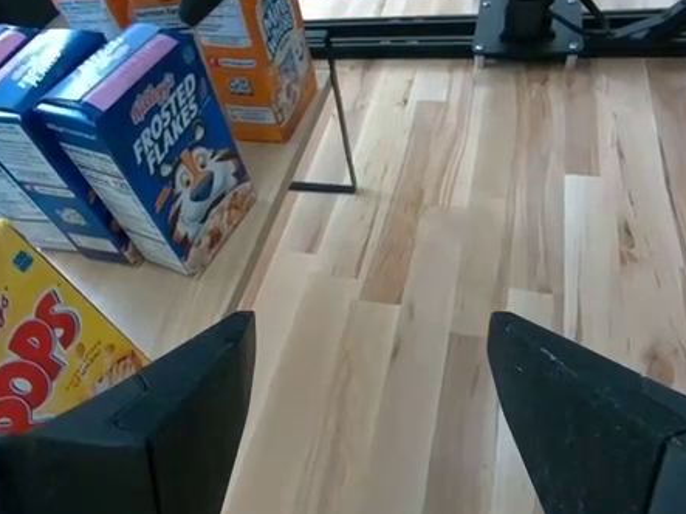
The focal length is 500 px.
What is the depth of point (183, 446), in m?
0.068
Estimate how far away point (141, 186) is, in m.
0.247
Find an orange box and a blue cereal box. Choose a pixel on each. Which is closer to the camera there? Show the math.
Orange box: at (93, 10), depth ≈ 31.6 cm
Blue cereal box: at (132, 112), depth ≈ 22.9 cm
Comparison: 22.9 < 31.6
Answer: blue cereal box
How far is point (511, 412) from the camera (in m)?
0.096
